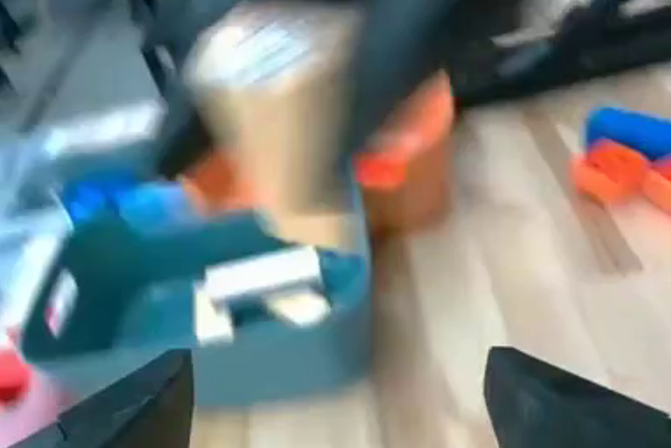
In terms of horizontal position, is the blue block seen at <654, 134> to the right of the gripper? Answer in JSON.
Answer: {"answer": true}
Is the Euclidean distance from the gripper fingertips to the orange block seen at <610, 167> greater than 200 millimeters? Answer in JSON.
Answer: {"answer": true}
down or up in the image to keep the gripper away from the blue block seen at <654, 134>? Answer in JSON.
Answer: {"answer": "down"}
